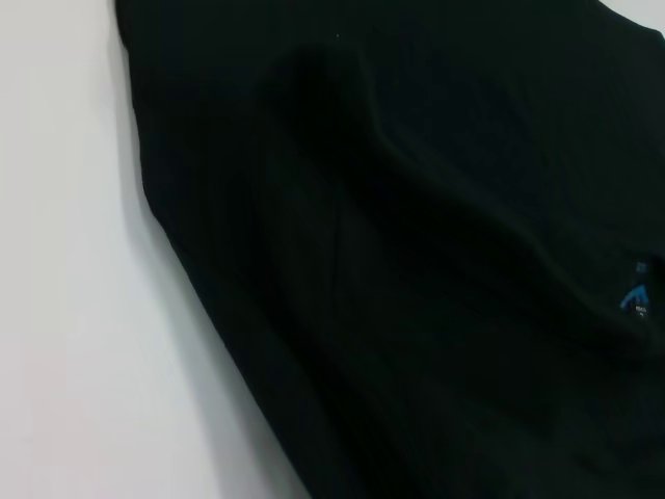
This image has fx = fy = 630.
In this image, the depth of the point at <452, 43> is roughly 15in.
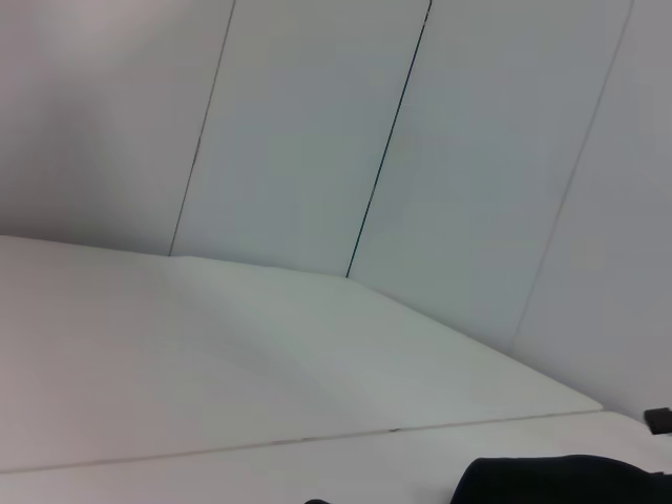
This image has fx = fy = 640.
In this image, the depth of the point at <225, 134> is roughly 38in.
